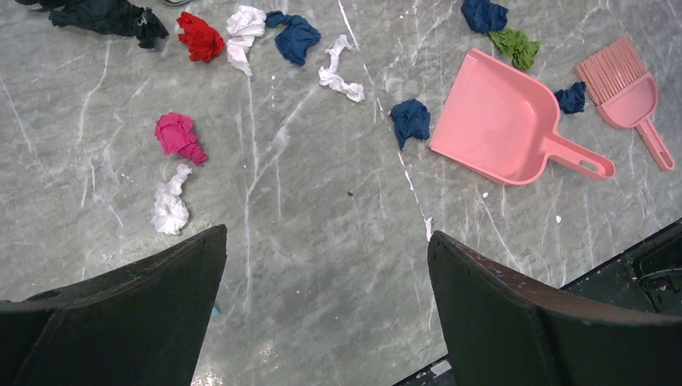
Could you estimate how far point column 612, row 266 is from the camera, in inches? The depth is 16.8 in.
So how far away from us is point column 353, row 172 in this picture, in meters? That's 0.353 m.
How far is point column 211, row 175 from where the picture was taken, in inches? 12.4 in.
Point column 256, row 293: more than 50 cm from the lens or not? nope
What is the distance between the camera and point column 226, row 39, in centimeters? It's about 33.7 cm away.
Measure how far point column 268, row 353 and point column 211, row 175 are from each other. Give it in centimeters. 16.6 cm or so.
